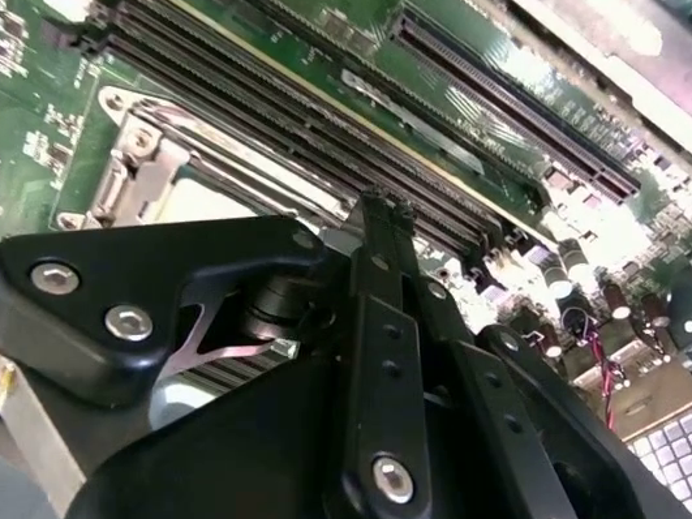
Q1. How far away does the spot at (510,257) sit from the point where this was shot? Report lengths in inches. Reply in plain English.
A1. Maybe 6.6 inches.

Q2. How much further from the camera does the spot at (433,207) appear to be than the spot at (390,9)? Report lengths in inches. Reply in plain English.
A2. Approximately 1.3 inches.

Q3. What's the 3D distance the spot at (472,82) to the spot at (594,266)? Report lengths in inches. Reply in plain English.
A3. Roughly 3.5 inches in a straight line.

Q4. How far does the spot at (472,82) lie from the point of view of this shot? Report lengths in inches. Reply in plain English.
A4. That's 5.5 inches.

Q5. Between the spot at (317,489) and the spot at (594,266), what's closest to the camera? Reply in plain English.
A5. The spot at (317,489) sits closer.

Q6. What's the distance between the spot at (317,489) and the spot at (510,257)? Report lengths in inches. Reply in plain English.
A6. Estimated: 4.8 inches.

